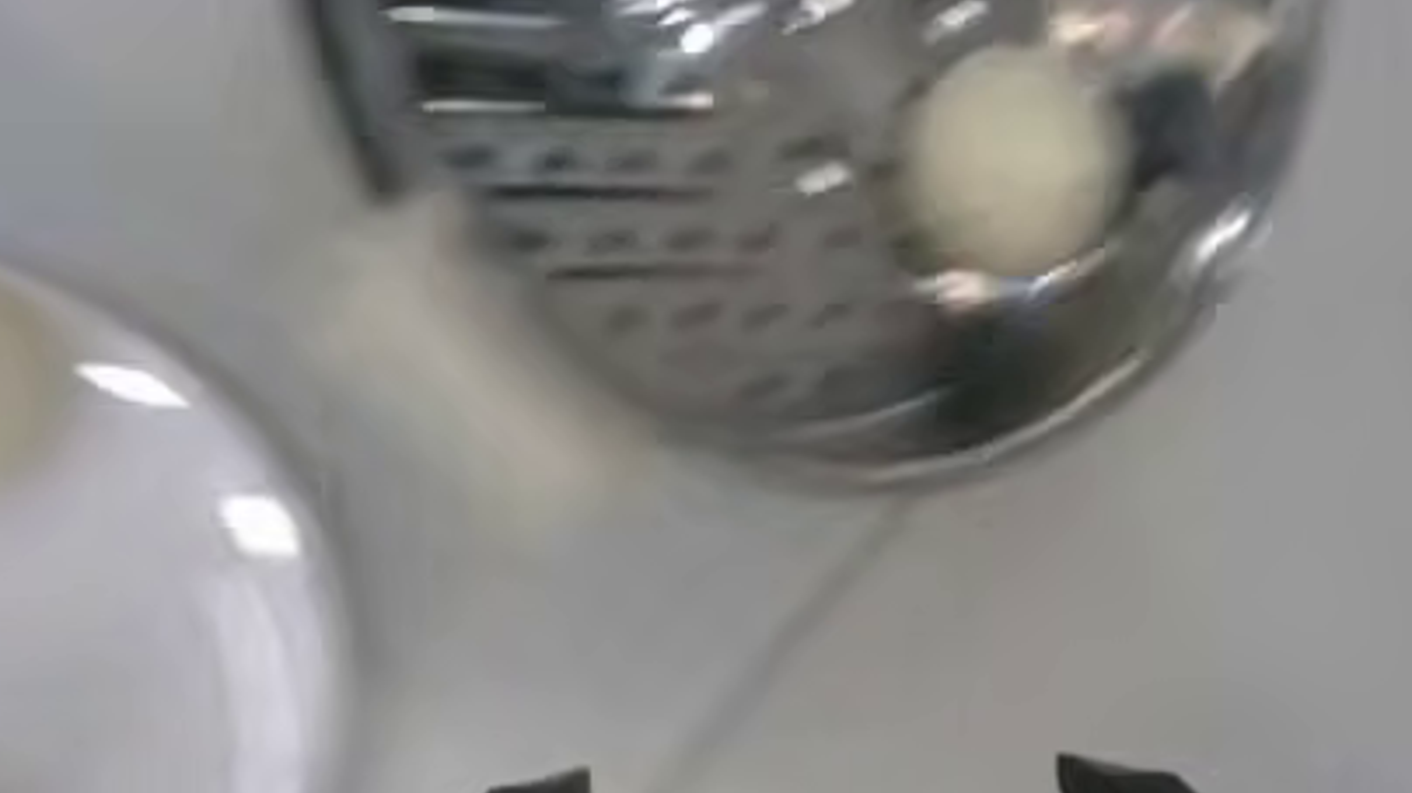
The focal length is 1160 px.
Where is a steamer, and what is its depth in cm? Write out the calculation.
Position in the image: (704, 242)
Endpoints: (368, 172), (1280, 172)
Size in the image = 1280 - 368 = 912 px
Physical size ≈ 26.7 cm
Depth = focal length * physical size / size in the image = 1160 * 26.7 / 912 = 34.0 cm
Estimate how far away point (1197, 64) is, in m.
0.38
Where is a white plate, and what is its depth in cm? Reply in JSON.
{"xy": [176, 613], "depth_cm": 43.4}
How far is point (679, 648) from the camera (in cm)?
54.2
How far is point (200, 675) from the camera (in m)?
0.44
